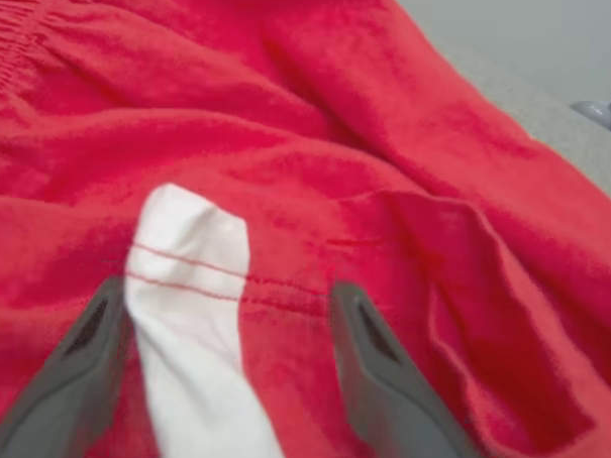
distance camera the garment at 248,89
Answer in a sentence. Relative to the camera, the garment at 248,89 sits at a depth of 14.8 cm.
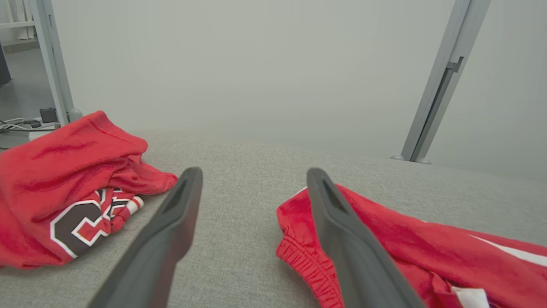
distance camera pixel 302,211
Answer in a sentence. Relative to the camera, pixel 302,211 sits at a depth of 24.4 cm.
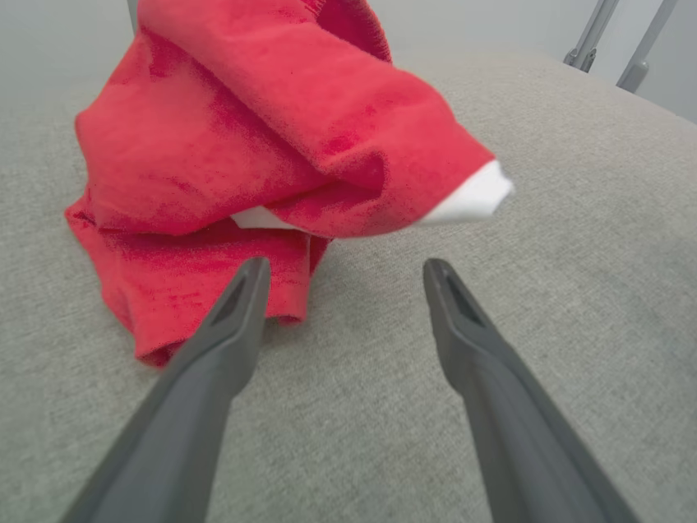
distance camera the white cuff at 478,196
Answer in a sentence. Relative to the camera, the white cuff at 478,196 sits at a depth of 9.3 cm.
